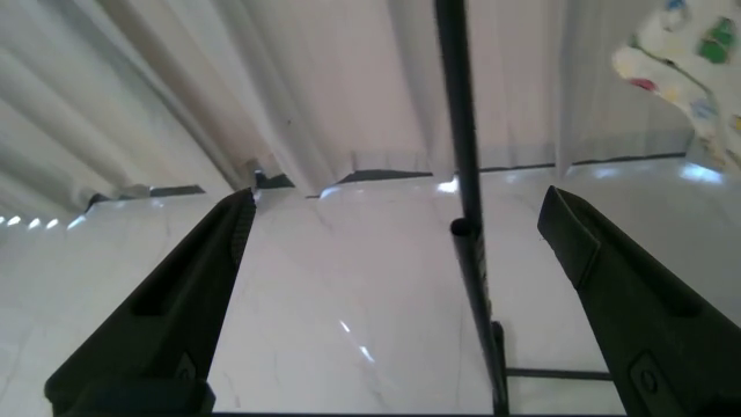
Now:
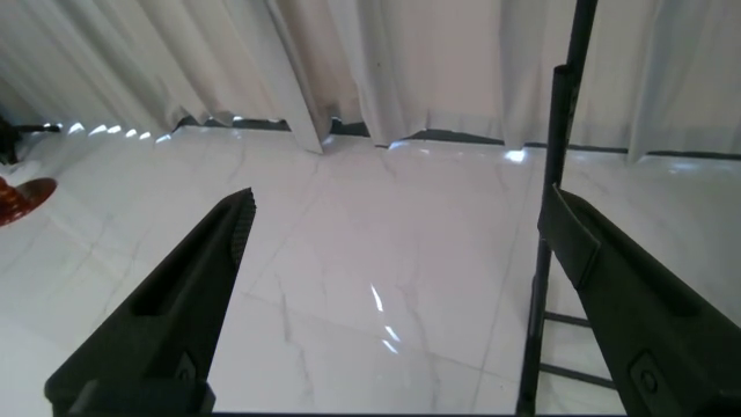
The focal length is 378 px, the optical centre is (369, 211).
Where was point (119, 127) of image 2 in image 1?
[19, 218]
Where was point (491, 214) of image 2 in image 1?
[435, 259]
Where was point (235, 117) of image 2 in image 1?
[151, 188]
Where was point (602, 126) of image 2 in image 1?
[526, 146]
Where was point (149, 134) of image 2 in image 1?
[58, 221]
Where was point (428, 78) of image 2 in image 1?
[344, 124]
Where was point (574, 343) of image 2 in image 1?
[541, 396]
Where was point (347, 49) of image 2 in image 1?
[250, 112]
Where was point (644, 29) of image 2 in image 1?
[545, 54]
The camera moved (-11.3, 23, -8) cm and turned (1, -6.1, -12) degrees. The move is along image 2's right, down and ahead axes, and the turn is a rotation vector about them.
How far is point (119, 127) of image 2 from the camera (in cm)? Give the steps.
Same point in image 1: (19, 218)
Lens distortion: too large to triangulate
Depth ≈ 248.3 cm
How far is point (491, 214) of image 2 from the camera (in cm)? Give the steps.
Same point in image 1: (435, 259)
Lens distortion: small
With the camera's turn undone = (435, 259) rotated by (-1, 6.1, 12) degrees = (465, 284)
Parallax in y = 284 - 214 = 70 px
Pixels from centre = 284 - 211 = 73 px
Depth = (focal length · move down - pixels from centre · move ahead) / parallax = (378 · 23 - 73 · (-8)) / 70 = (8694 - (-584)) / 70 = 9278 / 70 = 132.5 cm
